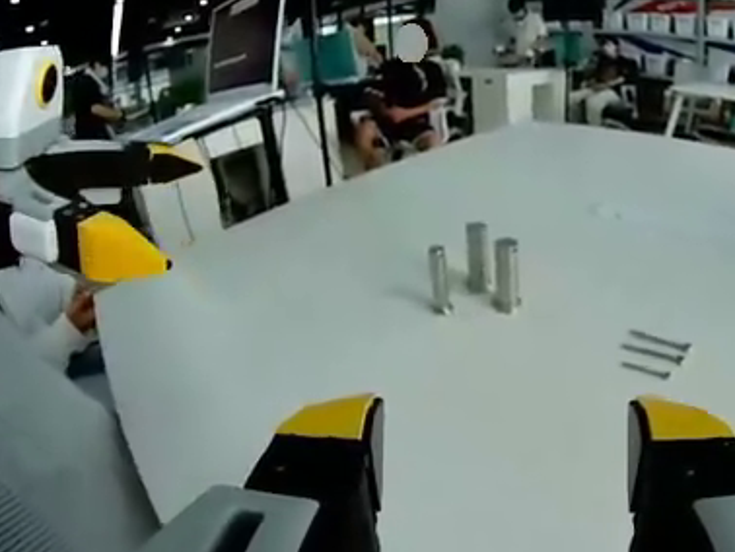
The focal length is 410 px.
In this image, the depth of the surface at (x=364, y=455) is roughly 9 cm.
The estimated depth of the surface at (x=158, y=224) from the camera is 189 cm.
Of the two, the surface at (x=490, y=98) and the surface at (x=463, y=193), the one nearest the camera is the surface at (x=463, y=193).
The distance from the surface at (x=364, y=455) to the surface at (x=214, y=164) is 218 cm.
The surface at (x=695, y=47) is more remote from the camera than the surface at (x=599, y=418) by 286 cm.
